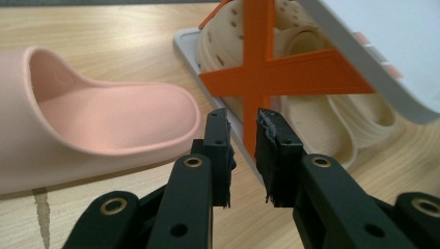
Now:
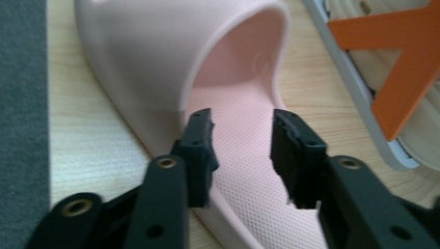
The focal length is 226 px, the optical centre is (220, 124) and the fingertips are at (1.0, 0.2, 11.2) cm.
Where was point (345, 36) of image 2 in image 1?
[213, 86]
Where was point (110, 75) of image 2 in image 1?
out of view
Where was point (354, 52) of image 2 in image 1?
[223, 97]
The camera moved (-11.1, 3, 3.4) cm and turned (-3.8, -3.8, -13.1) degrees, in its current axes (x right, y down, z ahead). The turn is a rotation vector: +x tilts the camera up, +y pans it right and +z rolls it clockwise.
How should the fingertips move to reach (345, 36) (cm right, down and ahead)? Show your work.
In image 1: (213, 86)
Lens distortion: small
With the camera's turn undone = (213, 86) rotated by (3.8, 3.8, 13.1) degrees = (239, 72)
Shift in x = 239 − 345 = -106 px
Pixels from centre = 239 − 220 = 19 px
Depth = (focal length × move right − pixels from centre × move ahead) ÷ shift = (226 × (-11.1) − 19 × 3.4) ÷ (-106) = (-2508.6 − 64.6) ÷ (-106) = -2573.2 ÷ (-106) = 24.3 cm
Right of the camera = (x − centre x) × depth ÷ focal length = (345 − 220) × 24.3 ÷ 226 = 13.4 cm
Down from the camera = (y − centre y) × depth ÷ focal length = (36 − 124) × 24.3 ÷ 226 = -9.5 cm
From the fingertips = (right, down, depth) − fingertips = (13.4, -9.5, 24.3) − (1.0, 0.2, 11.2) = (12.4, -9.7, 13.1) cm
Is that point where the fingertips would close? no
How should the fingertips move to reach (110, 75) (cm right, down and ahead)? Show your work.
In image 1: out of view, so can't triangulate
Estimated depth ≈ 13.0 cm
Right of the camera = (x − centre x) × depth ÷ focal length = (110 − 220) × 13.0 ÷ 226 = -6.3 cm
Down from the camera = (y − centre y) × depth ÷ focal length = (75 − 124) × 13.0 ÷ 226 = -2.8 cm
From the fingertips = (right, down, depth) − fingertips = (-6.3, -2.8, 13.0) − (1.0, 0.2, 11.2) = (-7.3, -3.0, 1.8) cm
Is that point where the fingertips would close? no
